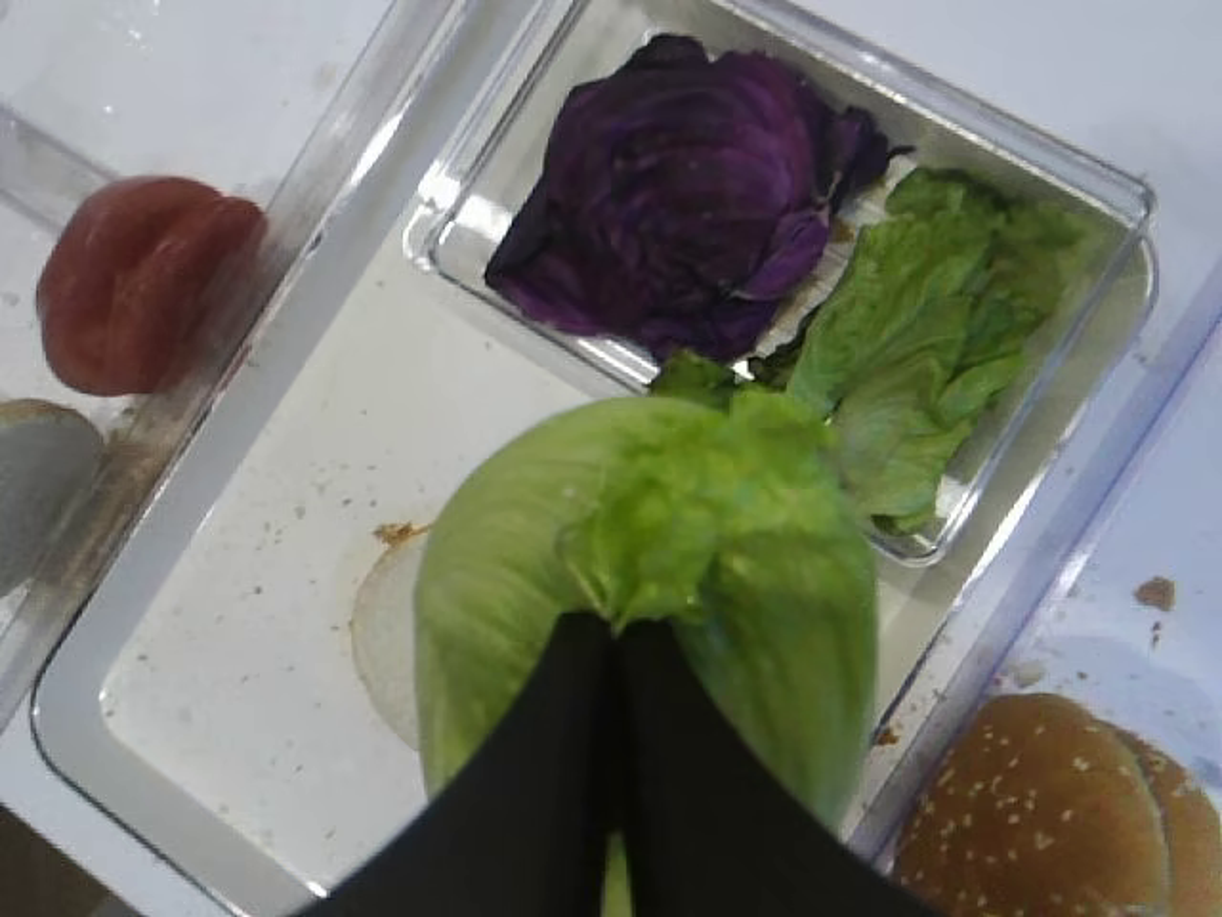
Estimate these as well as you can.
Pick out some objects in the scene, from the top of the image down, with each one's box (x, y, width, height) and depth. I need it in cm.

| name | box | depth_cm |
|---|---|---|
| clear plastic container | [0, 0, 449, 720] | 37.4 |
| clear plastic container | [407, 0, 744, 565] | 35.8 |
| purple cabbage | [485, 34, 405, 327] | 30.4 |
| red tomato | [36, 178, 229, 217] | 30.7 |
| white onion slice | [351, 533, 77, 216] | 33.5 |

